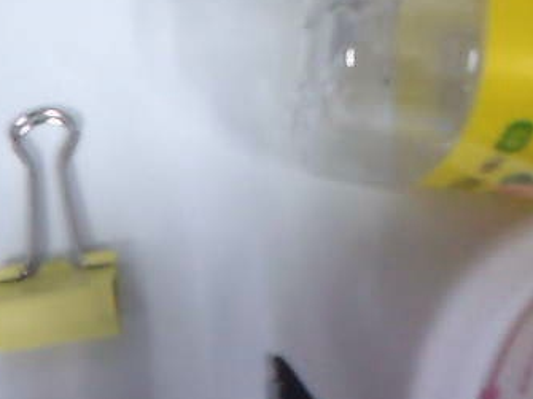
What sign is the yellow binder clip's horizontal offset from centre if rightward counts as positive, negative or positive?
negative
To get the yellow binder clip more centred, should the arm rotate the camera a bit left?
yes
